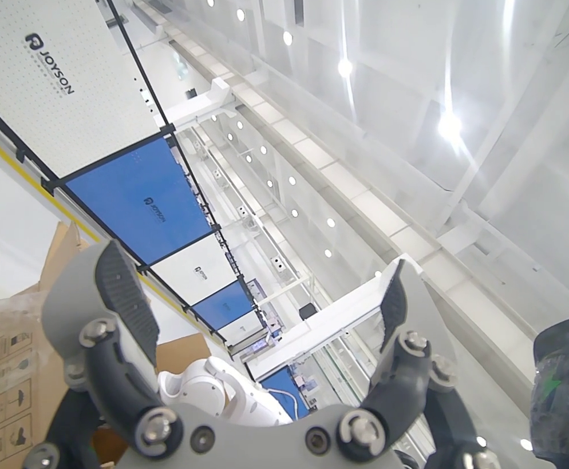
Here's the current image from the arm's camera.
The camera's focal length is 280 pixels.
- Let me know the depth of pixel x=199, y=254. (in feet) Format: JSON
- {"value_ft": 12.0}
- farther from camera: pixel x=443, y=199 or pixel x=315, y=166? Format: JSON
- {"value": "pixel x=315, y=166"}
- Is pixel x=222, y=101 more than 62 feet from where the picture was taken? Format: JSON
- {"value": false}
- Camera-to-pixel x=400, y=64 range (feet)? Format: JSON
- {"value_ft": 15.1}
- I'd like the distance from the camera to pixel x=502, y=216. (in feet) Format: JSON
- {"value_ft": 14.7}
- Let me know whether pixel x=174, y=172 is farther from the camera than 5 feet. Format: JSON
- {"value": true}
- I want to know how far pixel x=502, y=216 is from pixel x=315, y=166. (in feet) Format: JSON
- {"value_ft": 12.2}
